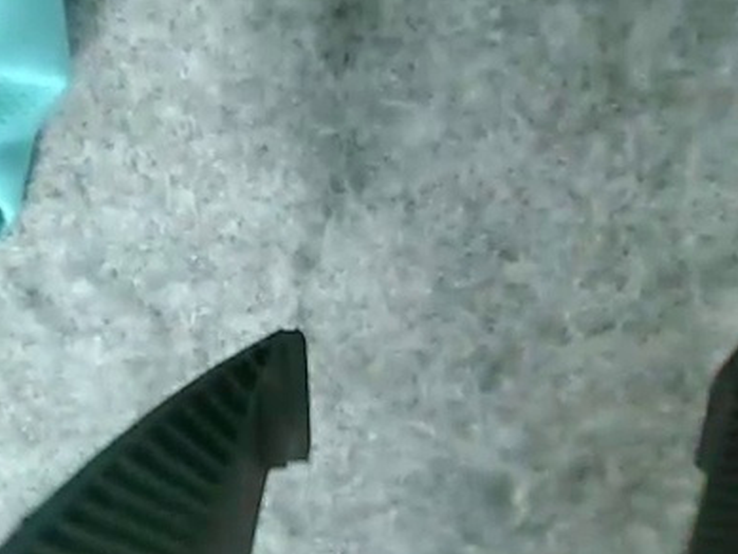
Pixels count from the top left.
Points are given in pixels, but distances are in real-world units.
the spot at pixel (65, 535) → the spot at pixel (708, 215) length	11.5 centimeters.
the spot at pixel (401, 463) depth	17.9 centimeters.
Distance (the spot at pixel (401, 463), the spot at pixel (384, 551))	2.5 centimeters.
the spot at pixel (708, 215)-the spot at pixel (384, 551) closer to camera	The spot at pixel (708, 215).
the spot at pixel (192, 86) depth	13.5 centimeters.
